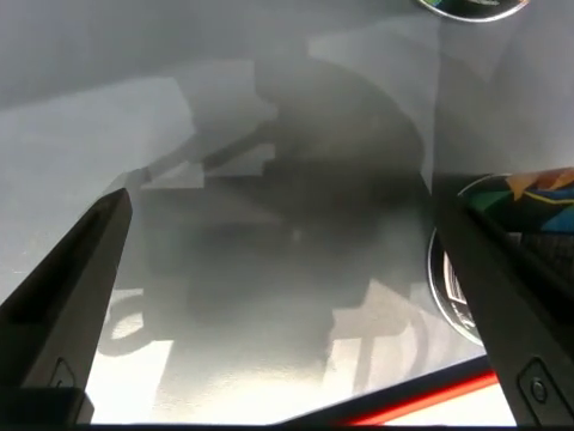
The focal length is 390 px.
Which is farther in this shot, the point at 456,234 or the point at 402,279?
the point at 402,279

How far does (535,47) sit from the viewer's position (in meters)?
0.15

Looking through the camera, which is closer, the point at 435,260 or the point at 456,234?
the point at 456,234

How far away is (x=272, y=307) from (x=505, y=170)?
9.6 cm

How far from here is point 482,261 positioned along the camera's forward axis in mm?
103

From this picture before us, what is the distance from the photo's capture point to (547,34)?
0.15m

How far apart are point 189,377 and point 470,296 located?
9.1 centimetres

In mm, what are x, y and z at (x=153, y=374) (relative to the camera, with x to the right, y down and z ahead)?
(-45, 54, 126)

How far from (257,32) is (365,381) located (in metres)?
0.13

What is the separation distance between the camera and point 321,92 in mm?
135

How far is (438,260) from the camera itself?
0.14 metres

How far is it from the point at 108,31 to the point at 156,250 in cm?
7.5

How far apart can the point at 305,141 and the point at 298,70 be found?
0.081 ft

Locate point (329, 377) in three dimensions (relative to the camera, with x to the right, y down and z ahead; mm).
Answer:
(15, 57, 136)

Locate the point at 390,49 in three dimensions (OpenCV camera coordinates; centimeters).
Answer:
(3.6, -5.8, 13.9)

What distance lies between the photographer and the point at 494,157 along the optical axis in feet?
0.47

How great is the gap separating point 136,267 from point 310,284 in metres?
0.06

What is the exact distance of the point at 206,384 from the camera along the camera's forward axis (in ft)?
0.42

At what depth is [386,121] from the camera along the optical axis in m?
0.14

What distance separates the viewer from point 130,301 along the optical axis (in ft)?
0.41
